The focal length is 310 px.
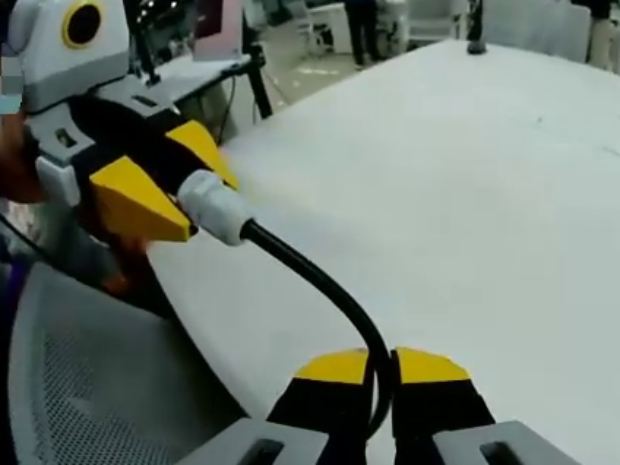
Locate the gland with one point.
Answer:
(215, 205)

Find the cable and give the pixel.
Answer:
(335, 297)

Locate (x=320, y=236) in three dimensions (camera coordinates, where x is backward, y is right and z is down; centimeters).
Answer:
(-35.1, 1.2, 0.4)

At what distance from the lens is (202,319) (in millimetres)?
308

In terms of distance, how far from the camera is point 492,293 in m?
0.237

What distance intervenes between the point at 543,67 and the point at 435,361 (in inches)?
36.33

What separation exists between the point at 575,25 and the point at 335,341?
123.8 centimetres

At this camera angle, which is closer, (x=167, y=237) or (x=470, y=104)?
(x=167, y=237)

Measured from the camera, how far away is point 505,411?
16.4 centimetres

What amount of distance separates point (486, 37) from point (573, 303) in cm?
117.0

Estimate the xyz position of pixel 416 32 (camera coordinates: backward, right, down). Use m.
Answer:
(-2.152, 0.855, -1.728)

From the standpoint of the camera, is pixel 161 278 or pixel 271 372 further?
pixel 161 278

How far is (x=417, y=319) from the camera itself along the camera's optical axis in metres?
0.246

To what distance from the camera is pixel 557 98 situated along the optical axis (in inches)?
17.66

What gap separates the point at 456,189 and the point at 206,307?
32.2 centimetres

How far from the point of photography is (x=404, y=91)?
1.975 feet

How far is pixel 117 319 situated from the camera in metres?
0.274

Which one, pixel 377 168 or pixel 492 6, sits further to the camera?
pixel 492 6

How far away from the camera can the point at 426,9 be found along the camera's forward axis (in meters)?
1.940

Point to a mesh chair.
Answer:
[92,423]
